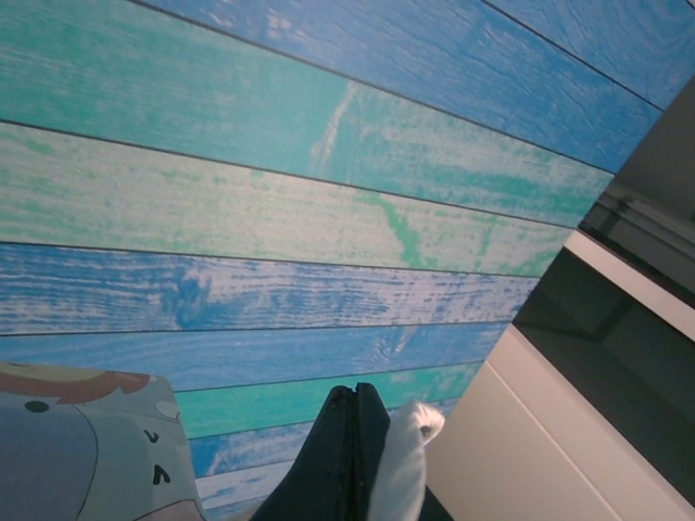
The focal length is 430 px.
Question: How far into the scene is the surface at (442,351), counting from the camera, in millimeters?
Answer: The surface at (442,351) sits about 692 millimeters away.

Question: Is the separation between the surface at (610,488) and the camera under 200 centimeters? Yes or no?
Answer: yes

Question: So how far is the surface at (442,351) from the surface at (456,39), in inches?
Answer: Straight line: 18.6 inches.

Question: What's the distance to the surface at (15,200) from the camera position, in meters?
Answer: I'd say 0.301 meters.

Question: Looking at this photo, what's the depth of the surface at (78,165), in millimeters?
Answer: Approximately 306 millimeters.

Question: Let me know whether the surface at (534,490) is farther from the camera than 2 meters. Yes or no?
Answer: no

